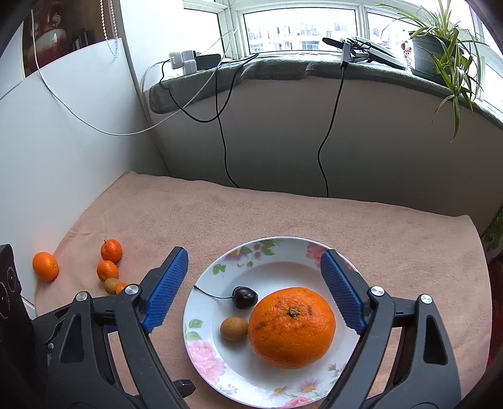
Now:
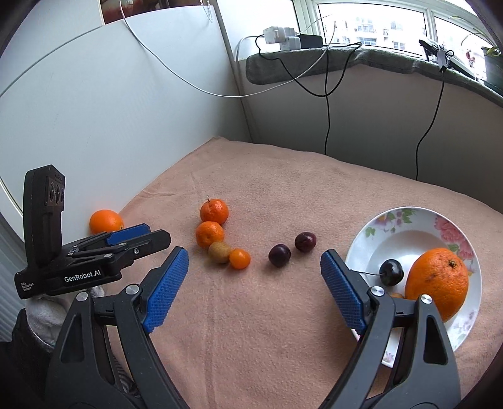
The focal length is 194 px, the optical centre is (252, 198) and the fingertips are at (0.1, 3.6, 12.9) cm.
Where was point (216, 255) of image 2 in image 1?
[108, 290]
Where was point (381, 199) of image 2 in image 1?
[254, 226]
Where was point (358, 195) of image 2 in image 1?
[230, 224]
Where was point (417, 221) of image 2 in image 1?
[282, 252]
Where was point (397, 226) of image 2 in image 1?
[256, 260]
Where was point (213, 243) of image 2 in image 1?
[107, 279]
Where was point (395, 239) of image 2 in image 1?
[254, 272]
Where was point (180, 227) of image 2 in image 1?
[92, 264]
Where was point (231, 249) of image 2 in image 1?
[118, 283]
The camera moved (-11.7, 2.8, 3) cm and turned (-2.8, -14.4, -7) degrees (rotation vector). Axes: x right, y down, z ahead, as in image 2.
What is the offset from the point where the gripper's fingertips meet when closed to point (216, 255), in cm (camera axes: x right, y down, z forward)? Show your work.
Same point in image 1: (108, 290)
Lens distortion: too large to triangulate
Depth by eye ≈ 21.2 cm
Right of the camera ≈ -4.1 cm
Down from the camera ≈ 6.5 cm
From the fingertips = (right, down, depth) − fingertips = (-4.1, 6.5, 21.2) − (0.1, 3.6, 12.9) = (-4.2, 2.9, 8.3) cm
Would the fingertips close on that exact spot? no
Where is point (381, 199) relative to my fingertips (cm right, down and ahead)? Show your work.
Same point in image 1: (254, 226)
Lens distortion: too large to triangulate
Depth by eye ≈ 23.3 cm
Right of the camera ≈ 18.3 cm
Down from the camera ≈ 0.1 cm
From the fingertips = (right, down, depth) − fingertips = (18.3, 0.1, 23.3) − (0.1, 3.6, 12.9) = (18.2, -3.5, 10.4) cm
Would the fingertips close on that exact spot? no
